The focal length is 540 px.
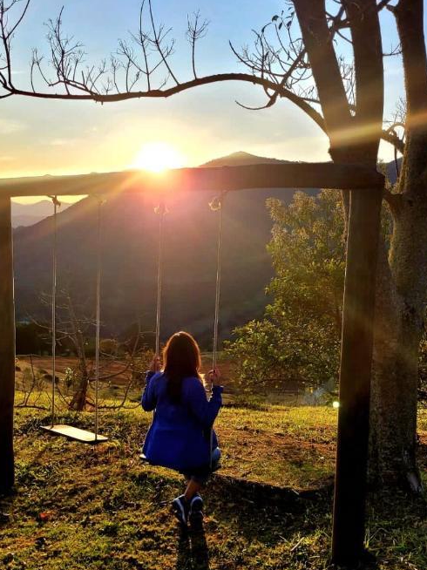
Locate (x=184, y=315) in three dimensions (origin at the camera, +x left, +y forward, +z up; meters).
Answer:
(2.81, 52.22, -2.90)

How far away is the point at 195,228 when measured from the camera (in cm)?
5689

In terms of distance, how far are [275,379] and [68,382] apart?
16.6ft

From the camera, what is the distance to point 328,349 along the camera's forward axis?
9.70m

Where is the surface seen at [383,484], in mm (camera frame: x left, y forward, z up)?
(-1572, 4934, -1835)

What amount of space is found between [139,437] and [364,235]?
15.0 ft

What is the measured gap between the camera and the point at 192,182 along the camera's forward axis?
4278 mm

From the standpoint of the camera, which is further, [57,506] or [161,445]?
[57,506]

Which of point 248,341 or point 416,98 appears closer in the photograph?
point 416,98

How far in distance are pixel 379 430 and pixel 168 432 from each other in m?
2.08

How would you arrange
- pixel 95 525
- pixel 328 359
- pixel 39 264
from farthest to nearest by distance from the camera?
1. pixel 39 264
2. pixel 328 359
3. pixel 95 525

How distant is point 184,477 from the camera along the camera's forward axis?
541 cm

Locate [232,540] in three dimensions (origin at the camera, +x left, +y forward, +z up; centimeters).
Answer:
(-15, 425, -201)

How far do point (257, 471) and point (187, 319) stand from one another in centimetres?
4583

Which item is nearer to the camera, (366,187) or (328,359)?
(366,187)

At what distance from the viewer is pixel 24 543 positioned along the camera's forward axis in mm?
4271

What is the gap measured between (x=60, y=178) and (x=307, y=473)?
12.3 ft

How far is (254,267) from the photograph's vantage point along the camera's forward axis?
199ft

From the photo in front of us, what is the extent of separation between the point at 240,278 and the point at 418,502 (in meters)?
54.3

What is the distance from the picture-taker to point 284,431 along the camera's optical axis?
8.08 metres

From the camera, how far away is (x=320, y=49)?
14.8 feet

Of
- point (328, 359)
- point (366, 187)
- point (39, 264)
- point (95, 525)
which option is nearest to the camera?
point (366, 187)

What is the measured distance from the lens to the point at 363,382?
12.5 feet
